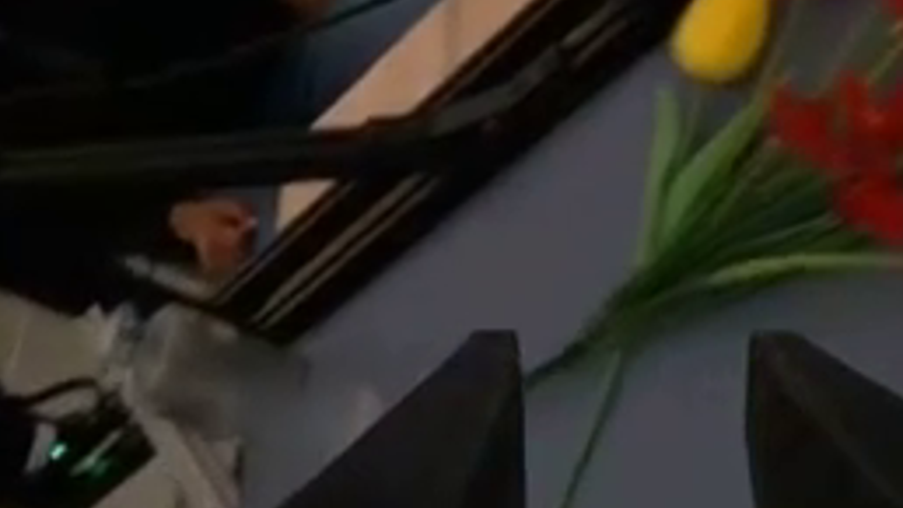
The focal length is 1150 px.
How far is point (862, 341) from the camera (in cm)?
35.7
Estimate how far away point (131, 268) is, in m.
0.624
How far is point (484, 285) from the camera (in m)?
0.535
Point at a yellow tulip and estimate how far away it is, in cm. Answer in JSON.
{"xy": [722, 29], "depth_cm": 44.2}
